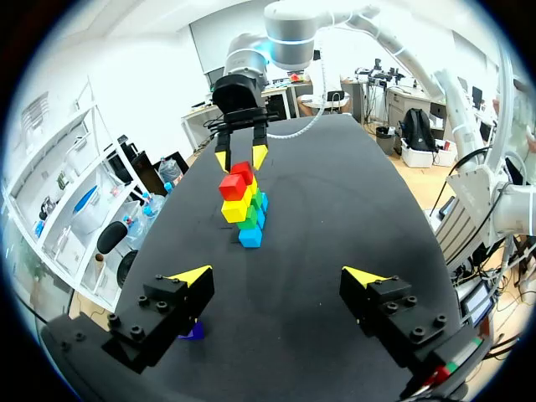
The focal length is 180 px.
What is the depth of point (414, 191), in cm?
124.0
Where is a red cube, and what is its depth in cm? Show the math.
Location: (233, 186)
Opposite edges: (232, 174), (232, 200)
Size in the image = 200 - 174 = 26 px
Real size: about 4.0 cm
Distance from the camera = focal length * real size / size in the image = 180 * 4.0 / 26 = 27.7 cm
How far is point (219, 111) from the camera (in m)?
2.97
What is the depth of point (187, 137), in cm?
261.7
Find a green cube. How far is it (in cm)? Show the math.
Location: (249, 224)
Opposite edges: (243, 229), (256, 211)
Size in the image = sqrt((256 - 243)^2 + (229 - 211)^2) = 22 px
Real size: about 3.7 cm
Distance from the camera = focal length * real size / size in the image = 180 * 3.7 / 22 = 30.3 cm
